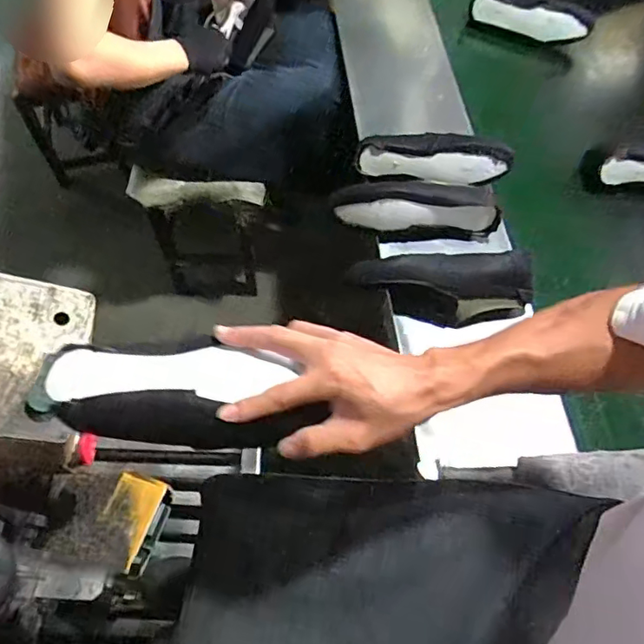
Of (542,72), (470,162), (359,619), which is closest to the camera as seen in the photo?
(359,619)

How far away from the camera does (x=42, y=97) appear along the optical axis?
155.4 cm

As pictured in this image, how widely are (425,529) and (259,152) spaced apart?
102.6 cm

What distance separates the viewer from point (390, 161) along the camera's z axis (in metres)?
0.967

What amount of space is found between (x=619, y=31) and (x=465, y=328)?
1190 millimetres

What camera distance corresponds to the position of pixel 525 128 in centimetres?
168.9

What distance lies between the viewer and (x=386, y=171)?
38.65 inches

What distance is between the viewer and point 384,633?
54.4 cm

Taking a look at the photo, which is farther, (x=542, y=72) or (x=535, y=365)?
(x=542, y=72)

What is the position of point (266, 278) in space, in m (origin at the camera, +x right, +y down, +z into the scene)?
(-0.177, -0.138, 1.683)

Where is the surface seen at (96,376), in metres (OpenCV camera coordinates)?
(-0.192, 0.046, 0.444)

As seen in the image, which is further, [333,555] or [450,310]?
[450,310]

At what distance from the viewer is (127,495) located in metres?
0.988

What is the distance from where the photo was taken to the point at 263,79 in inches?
46.33

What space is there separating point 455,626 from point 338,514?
0.159 m

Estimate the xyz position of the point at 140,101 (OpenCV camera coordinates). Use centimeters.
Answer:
(-40.5, -49.1, 116.1)

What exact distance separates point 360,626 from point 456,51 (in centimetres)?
131.6

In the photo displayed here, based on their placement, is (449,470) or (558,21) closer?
(449,470)

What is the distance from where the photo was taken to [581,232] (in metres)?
1.209

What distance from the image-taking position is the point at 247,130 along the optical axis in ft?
4.156

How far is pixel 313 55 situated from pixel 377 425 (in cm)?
102.5

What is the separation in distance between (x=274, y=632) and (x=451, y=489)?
0.245m

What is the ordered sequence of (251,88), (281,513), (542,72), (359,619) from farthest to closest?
(542,72) → (251,88) → (281,513) → (359,619)
